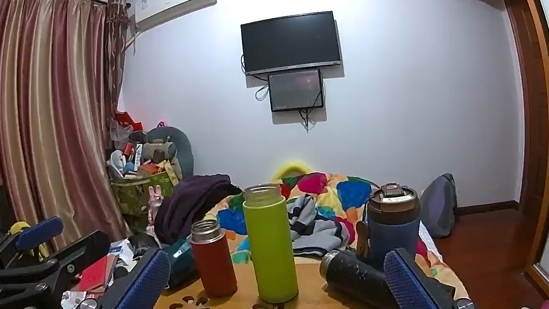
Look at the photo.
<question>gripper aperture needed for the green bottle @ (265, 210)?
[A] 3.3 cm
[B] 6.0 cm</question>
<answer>B</answer>
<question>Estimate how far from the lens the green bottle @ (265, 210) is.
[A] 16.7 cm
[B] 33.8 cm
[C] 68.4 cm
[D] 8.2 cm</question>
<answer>B</answer>
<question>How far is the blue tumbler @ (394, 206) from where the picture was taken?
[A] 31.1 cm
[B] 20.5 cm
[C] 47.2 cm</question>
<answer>A</answer>
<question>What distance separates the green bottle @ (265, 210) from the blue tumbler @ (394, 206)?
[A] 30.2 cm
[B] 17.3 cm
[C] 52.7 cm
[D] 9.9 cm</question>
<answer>B</answer>
